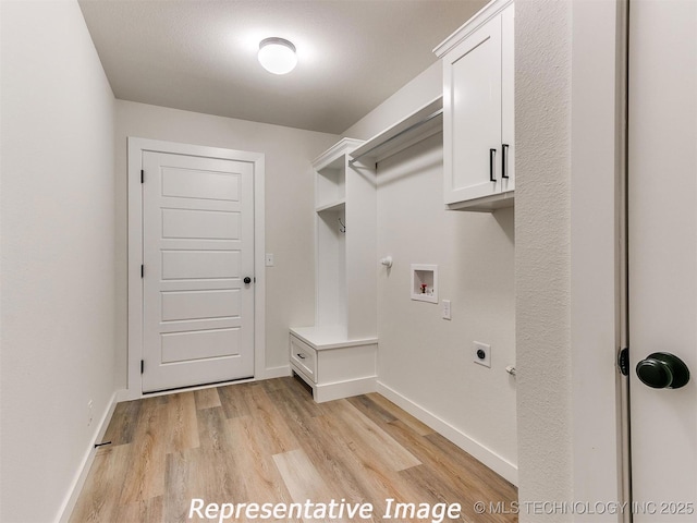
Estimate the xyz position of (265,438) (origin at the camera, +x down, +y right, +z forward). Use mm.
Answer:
(1119, -527, 2238)

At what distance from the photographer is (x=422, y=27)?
202 centimetres

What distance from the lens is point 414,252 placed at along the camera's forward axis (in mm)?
2564

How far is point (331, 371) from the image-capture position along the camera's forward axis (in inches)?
112

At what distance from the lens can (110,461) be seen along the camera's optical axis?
200 centimetres

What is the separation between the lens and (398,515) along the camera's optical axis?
1569 mm

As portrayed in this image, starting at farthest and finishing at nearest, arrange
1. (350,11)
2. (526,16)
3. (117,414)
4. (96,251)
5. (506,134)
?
(117,414) → (96,251) → (350,11) → (506,134) → (526,16)

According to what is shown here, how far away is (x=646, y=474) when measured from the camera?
0.65 m

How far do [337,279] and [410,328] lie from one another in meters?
1.21

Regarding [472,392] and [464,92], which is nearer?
[464,92]

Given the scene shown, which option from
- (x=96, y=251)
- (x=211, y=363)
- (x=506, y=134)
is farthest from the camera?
(x=211, y=363)

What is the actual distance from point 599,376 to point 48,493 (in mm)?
1861

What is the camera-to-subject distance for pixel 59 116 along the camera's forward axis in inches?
60.1

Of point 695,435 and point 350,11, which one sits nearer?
point 695,435

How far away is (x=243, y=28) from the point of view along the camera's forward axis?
199 cm

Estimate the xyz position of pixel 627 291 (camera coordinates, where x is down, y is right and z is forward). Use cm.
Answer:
(6, 53, 68)

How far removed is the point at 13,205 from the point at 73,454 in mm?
1253

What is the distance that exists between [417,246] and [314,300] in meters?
1.44

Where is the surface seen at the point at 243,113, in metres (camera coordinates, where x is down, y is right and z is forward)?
(-1.32, -0.94, 3.16)

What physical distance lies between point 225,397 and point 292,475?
4.23 feet

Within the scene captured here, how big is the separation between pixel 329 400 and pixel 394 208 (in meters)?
1.60

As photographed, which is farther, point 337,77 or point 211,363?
point 211,363

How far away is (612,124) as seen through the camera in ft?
2.21
